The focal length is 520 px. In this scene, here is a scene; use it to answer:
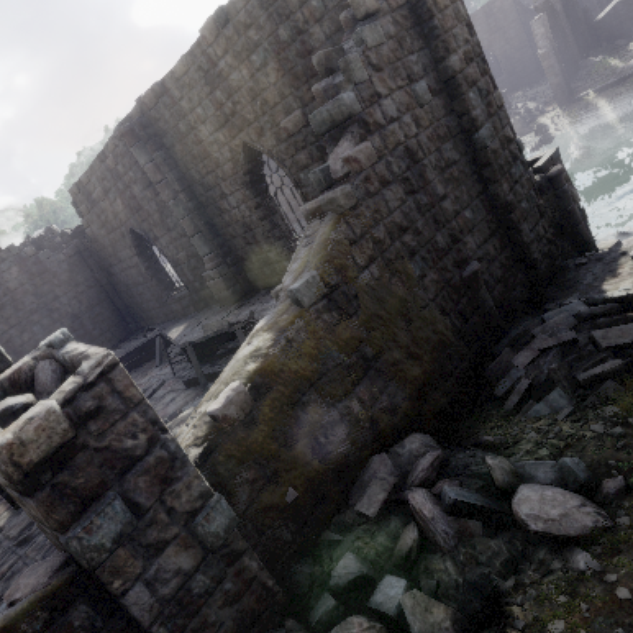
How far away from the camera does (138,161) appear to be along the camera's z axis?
17320mm

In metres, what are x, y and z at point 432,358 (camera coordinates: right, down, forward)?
(1.92, 0.71, 8.89)

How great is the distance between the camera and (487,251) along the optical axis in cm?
1067

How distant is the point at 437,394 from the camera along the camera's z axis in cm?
876

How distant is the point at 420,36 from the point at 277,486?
842cm

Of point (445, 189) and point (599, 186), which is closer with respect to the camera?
point (445, 189)

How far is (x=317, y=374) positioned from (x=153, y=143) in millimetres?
12139

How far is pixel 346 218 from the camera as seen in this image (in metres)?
8.18

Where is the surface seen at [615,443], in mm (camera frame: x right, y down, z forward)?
(3853, 1655, 6931)

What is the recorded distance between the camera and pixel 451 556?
5.81 metres

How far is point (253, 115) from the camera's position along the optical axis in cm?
1381

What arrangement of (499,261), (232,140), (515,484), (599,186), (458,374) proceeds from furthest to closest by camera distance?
(599,186) > (232,140) > (499,261) > (458,374) > (515,484)

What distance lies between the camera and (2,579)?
8090mm

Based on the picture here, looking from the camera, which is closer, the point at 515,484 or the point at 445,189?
the point at 515,484

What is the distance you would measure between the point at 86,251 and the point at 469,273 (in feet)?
65.7

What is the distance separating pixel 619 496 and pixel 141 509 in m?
5.27

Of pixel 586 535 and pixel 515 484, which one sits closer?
pixel 586 535

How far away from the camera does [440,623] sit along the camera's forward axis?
5.06m

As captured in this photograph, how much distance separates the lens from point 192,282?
66.9 feet

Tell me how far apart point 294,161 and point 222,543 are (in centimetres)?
1054

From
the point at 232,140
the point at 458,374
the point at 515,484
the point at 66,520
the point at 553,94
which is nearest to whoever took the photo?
the point at 66,520

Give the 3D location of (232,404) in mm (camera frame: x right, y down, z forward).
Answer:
(-1027, 1063, 6236)

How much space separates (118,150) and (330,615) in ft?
55.9
